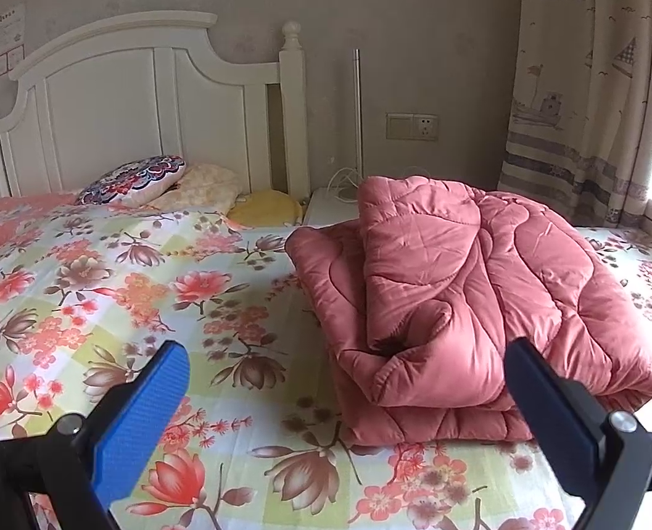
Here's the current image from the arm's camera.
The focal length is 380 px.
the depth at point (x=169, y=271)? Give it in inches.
18
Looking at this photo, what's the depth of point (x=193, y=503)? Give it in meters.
0.21
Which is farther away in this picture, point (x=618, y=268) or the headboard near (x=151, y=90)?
headboard near (x=151, y=90)
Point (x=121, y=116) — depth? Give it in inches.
43
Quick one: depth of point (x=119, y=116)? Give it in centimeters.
110
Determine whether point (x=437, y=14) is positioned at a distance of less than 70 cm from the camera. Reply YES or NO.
NO
